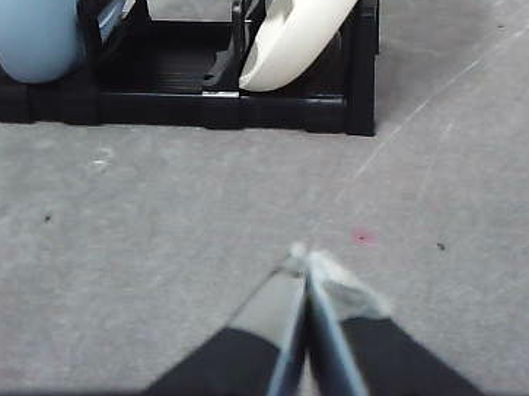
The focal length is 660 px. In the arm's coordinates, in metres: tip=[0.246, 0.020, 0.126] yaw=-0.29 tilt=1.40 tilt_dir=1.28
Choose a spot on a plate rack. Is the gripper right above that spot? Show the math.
Plate rack: pixel (123, 93)
Where the gripper would land: below the picture
Error right in the picture ≈ -0.110 m
Error up in the picture ≈ 0.254 m
Picture right, in the arm's axes = (cos(yaw), sin(yaw)) = (cos(-0.29), sin(-0.29)) = (0.958, -0.286)
Picture up, in the arm's axes = (-sin(yaw), cos(yaw)) = (0.286, 0.958)
Move = error right × picture right + error up × picture up = -0.110 × (0.958, -0.286) + 0.254 × (0.286, 0.958) = (-0.033, 0.275) m
Goal = tip + move = (0.246, 0.020) + (-0.033, 0.275) = (0.213, 0.295) m
Distance to move = √((-0.033)² + 0.275²) = 0.277 m
Lined up (within 0.02 m)? 0.277 ≥ 0.02, so no
